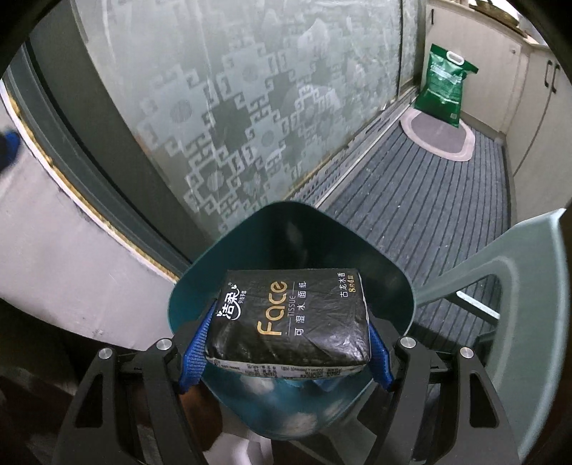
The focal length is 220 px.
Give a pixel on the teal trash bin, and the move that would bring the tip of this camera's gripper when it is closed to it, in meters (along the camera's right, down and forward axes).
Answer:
(389, 265), offset (0.110, -0.011, 0.086)

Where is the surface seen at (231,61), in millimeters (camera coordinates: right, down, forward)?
(-66, -219, 196)

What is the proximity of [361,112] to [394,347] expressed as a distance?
635mm

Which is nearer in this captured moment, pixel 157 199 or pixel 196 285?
pixel 157 199

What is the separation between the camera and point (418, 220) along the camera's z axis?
0.546m

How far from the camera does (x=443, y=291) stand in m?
0.210

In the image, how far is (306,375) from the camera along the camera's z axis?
3.24 inches

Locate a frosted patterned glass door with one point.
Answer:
(250, 118)

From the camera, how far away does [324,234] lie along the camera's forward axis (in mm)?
278

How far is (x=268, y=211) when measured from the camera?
0.276 metres

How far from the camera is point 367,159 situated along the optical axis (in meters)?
0.675

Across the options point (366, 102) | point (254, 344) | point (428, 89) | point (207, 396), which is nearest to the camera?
point (254, 344)

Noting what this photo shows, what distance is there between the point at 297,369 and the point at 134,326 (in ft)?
0.893

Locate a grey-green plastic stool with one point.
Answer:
(529, 272)

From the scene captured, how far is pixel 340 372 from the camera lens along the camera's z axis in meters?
0.078

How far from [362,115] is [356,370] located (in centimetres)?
65.6

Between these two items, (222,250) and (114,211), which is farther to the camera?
(222,250)

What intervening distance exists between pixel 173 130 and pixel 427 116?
116.7 centimetres

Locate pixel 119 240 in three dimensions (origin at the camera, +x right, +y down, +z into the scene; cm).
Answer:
(-17.4, -0.1, 18.2)

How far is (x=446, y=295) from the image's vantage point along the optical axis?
205 millimetres
